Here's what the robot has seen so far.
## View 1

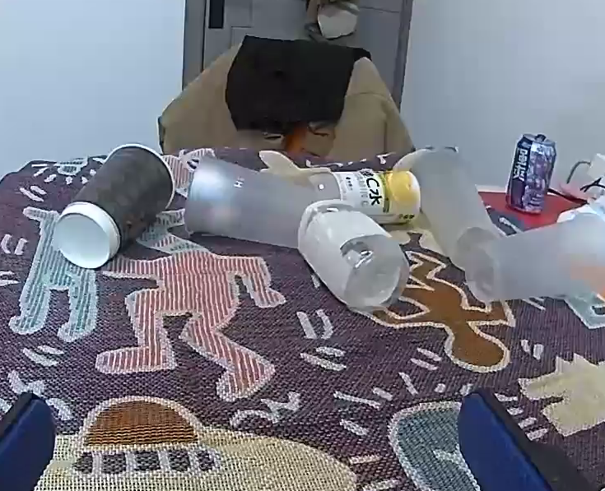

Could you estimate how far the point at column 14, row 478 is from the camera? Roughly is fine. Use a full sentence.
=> In this image, the depth of the point at column 14, row 478 is roughly 8 centimetres.
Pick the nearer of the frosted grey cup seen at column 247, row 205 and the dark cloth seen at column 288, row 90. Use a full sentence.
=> The nearer to the camera, of the frosted grey cup seen at column 247, row 205 and the dark cloth seen at column 288, row 90, is the frosted grey cup.
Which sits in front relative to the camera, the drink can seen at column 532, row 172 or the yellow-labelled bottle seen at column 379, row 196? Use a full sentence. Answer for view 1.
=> Of the drink can seen at column 532, row 172 and the yellow-labelled bottle seen at column 379, row 196, the shallower in depth is the yellow-labelled bottle.
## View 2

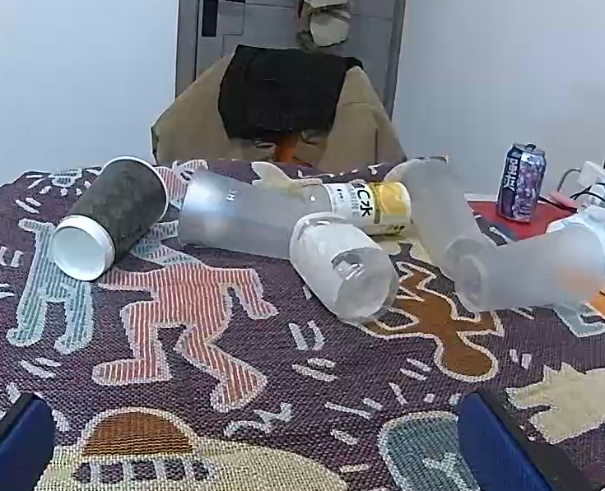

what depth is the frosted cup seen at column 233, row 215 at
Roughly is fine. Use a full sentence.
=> Along the camera's viewing axis, the frosted cup seen at column 233, row 215 is 51 centimetres out.
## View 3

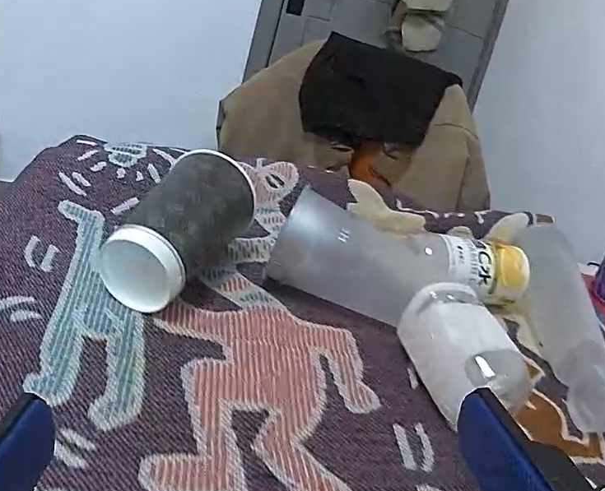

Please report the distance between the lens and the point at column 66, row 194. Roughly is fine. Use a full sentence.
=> Along the camera's viewing axis, the point at column 66, row 194 is 43 centimetres out.
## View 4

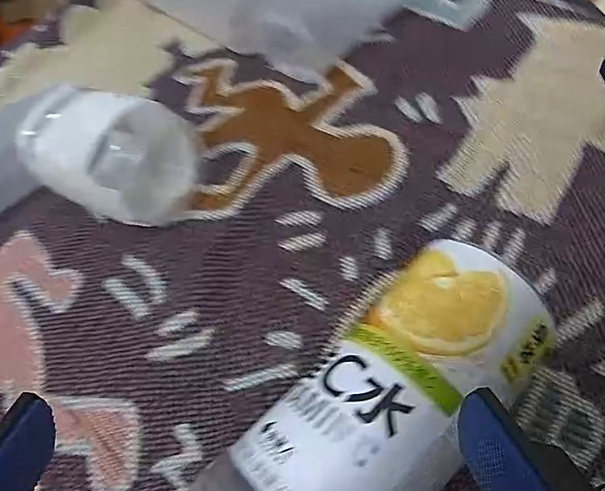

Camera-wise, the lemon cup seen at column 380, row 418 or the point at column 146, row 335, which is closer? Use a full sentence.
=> From the camera's viewpoint, the closer of the lemon cup seen at column 380, row 418 and the point at column 146, row 335 is the lemon cup seen at column 380, row 418.
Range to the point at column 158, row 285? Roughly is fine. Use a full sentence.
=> The distance from the camera to the point at column 158, row 285 is 26 centimetres.
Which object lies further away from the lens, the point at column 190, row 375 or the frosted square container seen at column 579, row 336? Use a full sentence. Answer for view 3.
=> Of the pair the point at column 190, row 375 and the frosted square container seen at column 579, row 336, the one farther out is the frosted square container seen at column 579, row 336.
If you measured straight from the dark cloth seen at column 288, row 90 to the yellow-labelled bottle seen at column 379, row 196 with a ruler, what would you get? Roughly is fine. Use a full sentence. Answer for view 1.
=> Measured in 3D, the distance from the dark cloth seen at column 288, row 90 to the yellow-labelled bottle seen at column 379, row 196 is 66 centimetres.
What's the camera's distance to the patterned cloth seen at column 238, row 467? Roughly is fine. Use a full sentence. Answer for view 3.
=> Along the camera's viewing axis, the patterned cloth seen at column 238, row 467 is 26 centimetres out.
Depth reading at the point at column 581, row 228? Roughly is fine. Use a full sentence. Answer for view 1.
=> Seen from the camera, the point at column 581, row 228 lies at a depth of 47 centimetres.
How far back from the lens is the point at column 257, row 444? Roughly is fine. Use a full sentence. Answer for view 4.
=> The range from the camera to the point at column 257, row 444 is 14 centimetres.
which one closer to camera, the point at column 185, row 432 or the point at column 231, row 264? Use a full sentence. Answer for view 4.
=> Of the point at column 185, row 432 and the point at column 231, row 264, nearest the camera position is the point at column 185, row 432.
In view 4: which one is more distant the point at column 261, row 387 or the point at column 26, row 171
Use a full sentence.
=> Between the point at column 26, row 171 and the point at column 261, row 387, the one that lies farther from the camera is the point at column 26, row 171.
